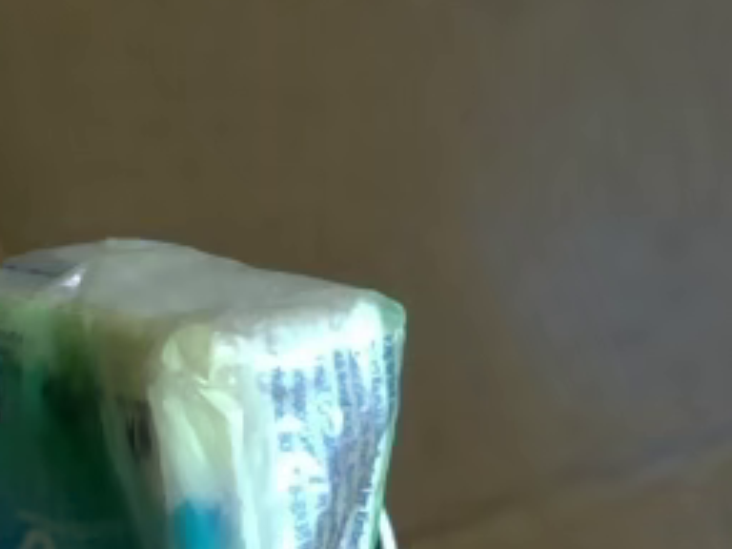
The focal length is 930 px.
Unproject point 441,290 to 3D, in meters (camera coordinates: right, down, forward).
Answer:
(0.017, 0.004, 0.225)

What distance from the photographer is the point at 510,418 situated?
0.225 meters

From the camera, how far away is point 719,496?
212mm

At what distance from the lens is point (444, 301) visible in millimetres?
225

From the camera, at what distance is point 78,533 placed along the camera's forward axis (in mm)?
88

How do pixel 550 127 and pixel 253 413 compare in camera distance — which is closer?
pixel 253 413

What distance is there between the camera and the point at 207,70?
0.235m

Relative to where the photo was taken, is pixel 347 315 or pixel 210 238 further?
pixel 210 238

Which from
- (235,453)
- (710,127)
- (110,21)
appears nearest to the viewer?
(235,453)

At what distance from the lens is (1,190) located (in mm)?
256

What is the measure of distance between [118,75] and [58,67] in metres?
0.018

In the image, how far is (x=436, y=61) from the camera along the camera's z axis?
0.216m

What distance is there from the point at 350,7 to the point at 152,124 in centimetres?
6.0

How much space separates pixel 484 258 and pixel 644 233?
3.5 cm

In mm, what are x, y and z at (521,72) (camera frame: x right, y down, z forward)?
(33, -43, 210)

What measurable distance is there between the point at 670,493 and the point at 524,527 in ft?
0.115

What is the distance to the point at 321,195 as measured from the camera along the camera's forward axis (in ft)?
0.756

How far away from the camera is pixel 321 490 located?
87mm

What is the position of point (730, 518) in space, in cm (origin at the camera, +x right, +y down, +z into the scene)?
(8.1, 5.5, 21.2)

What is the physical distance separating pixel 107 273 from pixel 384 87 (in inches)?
5.40

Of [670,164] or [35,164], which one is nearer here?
[670,164]

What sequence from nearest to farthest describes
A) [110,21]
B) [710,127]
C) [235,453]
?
1. [235,453]
2. [710,127]
3. [110,21]

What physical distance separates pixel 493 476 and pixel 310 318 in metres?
0.152
